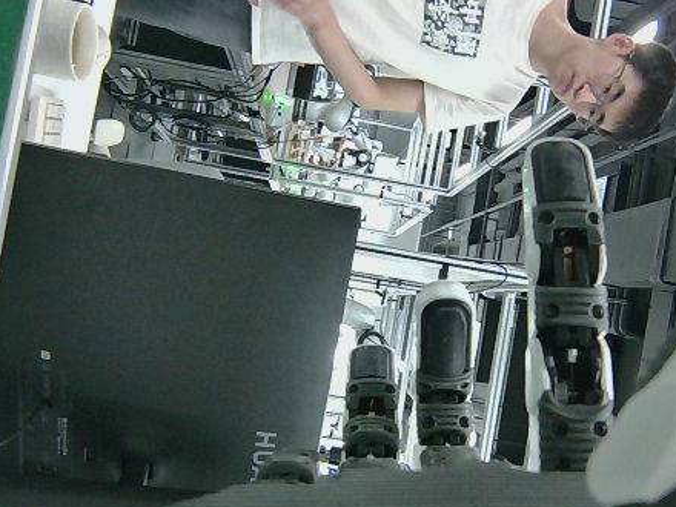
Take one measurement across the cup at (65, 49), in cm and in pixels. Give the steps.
Real size ~ 8.4 cm
Opposite edges: (60, 76), (76, 1)
Size in the image = sqrt((76 - 60)**2 + (76 - 1)**2) = 77 px
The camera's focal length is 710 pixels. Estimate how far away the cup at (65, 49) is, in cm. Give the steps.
Distance from the camera = focal length * real size / size in the image = 710 * 8.4 / 77 = 77.5 cm
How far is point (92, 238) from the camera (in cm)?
58.1
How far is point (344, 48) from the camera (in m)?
1.529
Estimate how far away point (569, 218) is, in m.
0.173
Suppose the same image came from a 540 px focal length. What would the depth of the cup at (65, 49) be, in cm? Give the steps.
Distance from the camera = focal length * real size / size in the image = 540 * 8.4 / 77 = 58.9 cm
